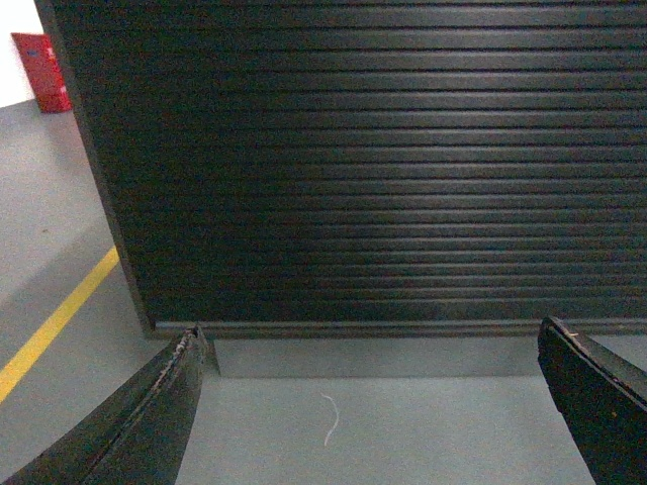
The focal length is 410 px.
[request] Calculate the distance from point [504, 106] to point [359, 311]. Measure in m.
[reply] 0.354 m
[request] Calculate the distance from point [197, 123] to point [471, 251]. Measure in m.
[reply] 0.408 m
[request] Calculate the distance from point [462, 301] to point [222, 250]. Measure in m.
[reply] 0.371 m
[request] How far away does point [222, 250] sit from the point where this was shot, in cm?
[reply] 58.6 cm
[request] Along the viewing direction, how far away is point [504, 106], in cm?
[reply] 49.4 cm
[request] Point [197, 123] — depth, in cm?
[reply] 50.2 cm
